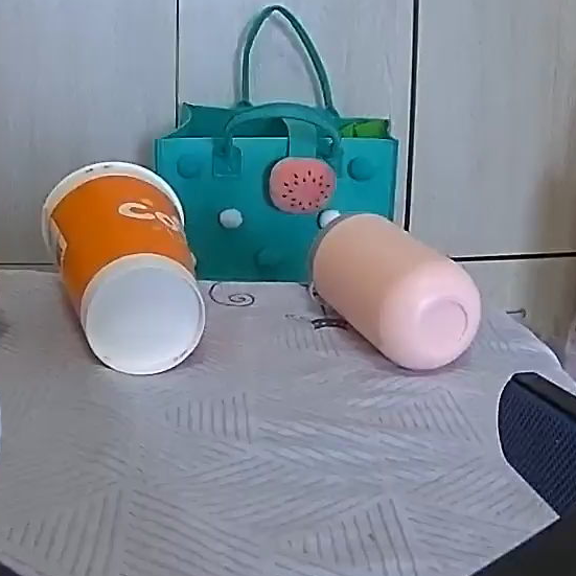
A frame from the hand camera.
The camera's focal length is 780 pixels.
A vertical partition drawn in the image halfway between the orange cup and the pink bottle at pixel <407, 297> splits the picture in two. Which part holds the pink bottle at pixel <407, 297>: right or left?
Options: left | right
right
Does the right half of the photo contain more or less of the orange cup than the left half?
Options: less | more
less
